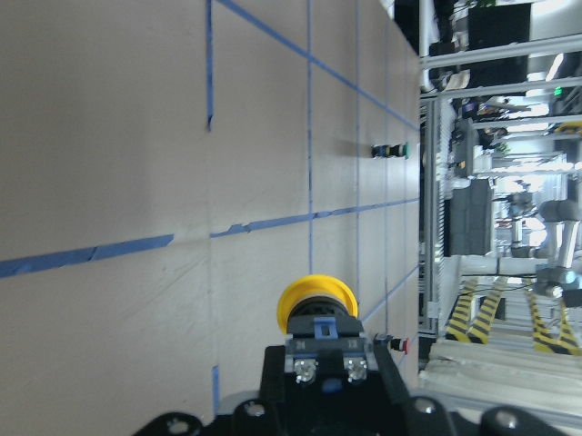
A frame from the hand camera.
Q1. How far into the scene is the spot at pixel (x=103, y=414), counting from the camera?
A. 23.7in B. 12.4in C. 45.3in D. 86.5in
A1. B. 12.4in

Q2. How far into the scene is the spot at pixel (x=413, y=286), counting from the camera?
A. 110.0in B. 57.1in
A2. B. 57.1in

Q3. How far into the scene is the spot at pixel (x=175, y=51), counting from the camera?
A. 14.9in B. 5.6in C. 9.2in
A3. A. 14.9in

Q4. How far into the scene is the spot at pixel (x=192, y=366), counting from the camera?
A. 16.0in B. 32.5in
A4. A. 16.0in

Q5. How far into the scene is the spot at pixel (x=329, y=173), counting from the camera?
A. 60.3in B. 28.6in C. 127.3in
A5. B. 28.6in

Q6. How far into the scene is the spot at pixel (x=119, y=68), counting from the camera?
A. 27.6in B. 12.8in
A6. B. 12.8in

